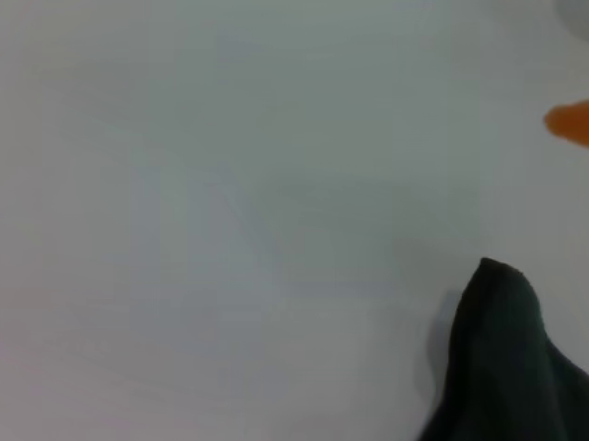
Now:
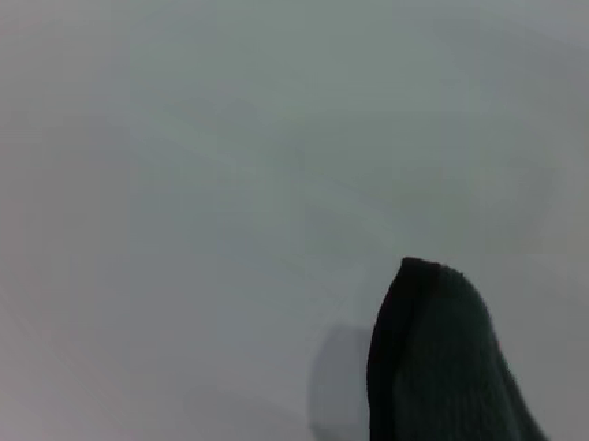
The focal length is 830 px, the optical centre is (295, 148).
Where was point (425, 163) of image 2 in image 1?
[366, 16]
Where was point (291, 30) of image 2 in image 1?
out of view
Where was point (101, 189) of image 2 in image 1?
[139, 35]
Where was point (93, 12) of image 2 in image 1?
out of view
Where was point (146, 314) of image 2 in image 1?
[178, 104]
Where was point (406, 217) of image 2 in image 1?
[353, 48]
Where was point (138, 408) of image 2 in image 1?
[178, 153]
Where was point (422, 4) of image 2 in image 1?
out of view
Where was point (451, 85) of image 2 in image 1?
out of view
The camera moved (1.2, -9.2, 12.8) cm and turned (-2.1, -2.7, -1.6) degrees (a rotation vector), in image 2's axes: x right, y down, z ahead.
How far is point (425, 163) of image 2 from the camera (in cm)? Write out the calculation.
Match in image 1: (366, 16)
Lens distortion: small
Without the rotation = (366, 16) rotated by (2.1, 2.7, 1.6) degrees = (410, -14)
Parallax in y = -14 - 163 = -177 px
Pixels from centre = -14 - 148 = -162 px
Depth = (focal length × move down - pixels from centre × move ahead) / parallax = (830 × (-9.2) - (-162) × 12.8) / (-177) = (-7636 - (-2073.6)) / (-177) = -5562.4 / (-177) = 31.4 cm
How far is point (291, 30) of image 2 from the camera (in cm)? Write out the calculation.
Match in image 1: out of view, so can't triangulate
Depth ≈ 36.1 cm
